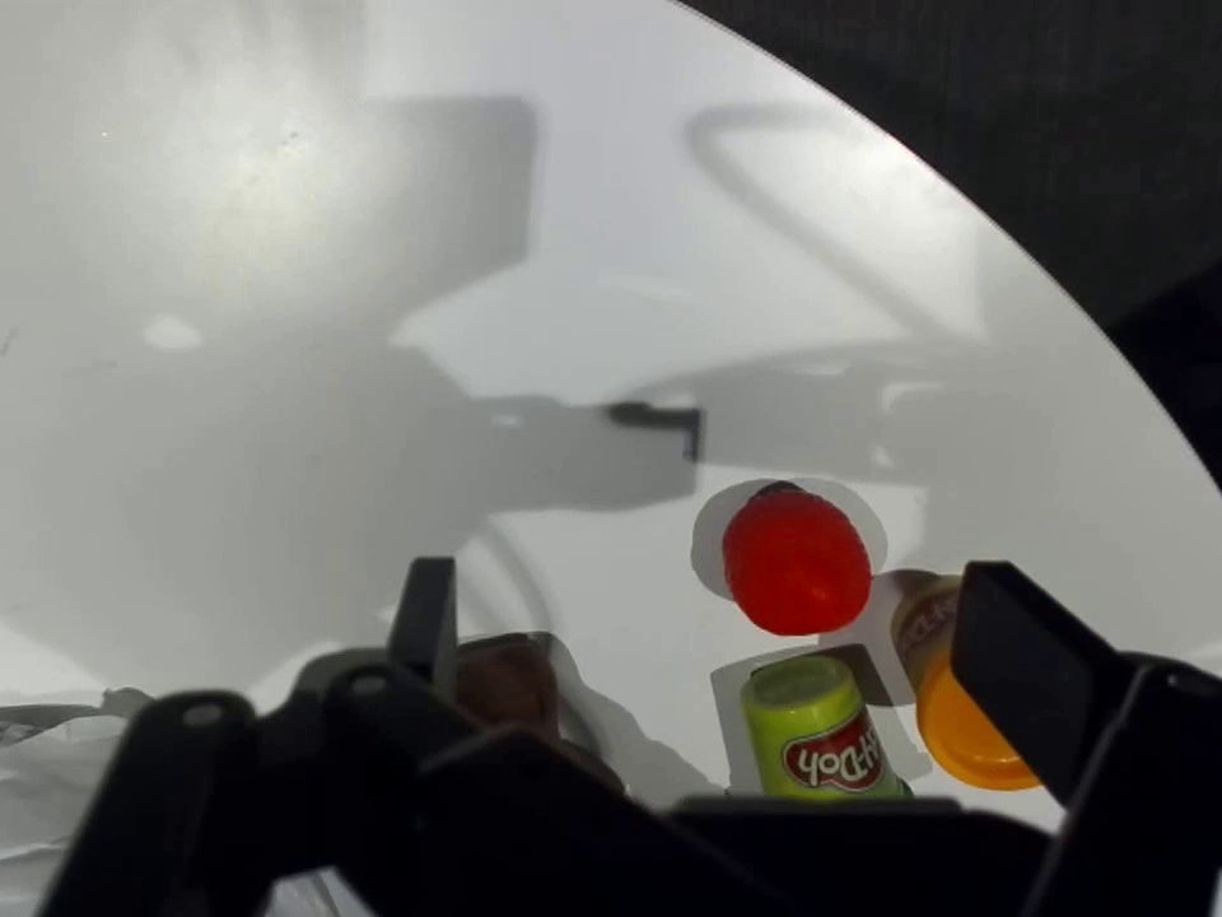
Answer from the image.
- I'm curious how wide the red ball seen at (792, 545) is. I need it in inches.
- 1.6 inches
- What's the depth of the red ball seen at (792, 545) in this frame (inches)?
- 10.7 inches
